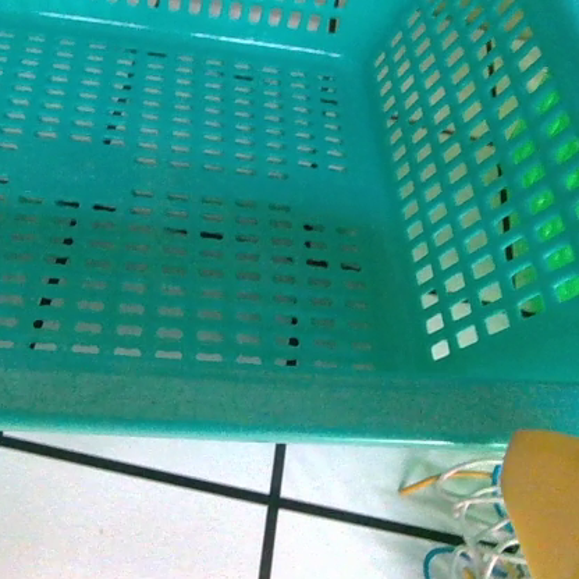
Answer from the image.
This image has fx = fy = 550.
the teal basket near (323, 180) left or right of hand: Right.
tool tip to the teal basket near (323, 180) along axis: 0.180 meters.
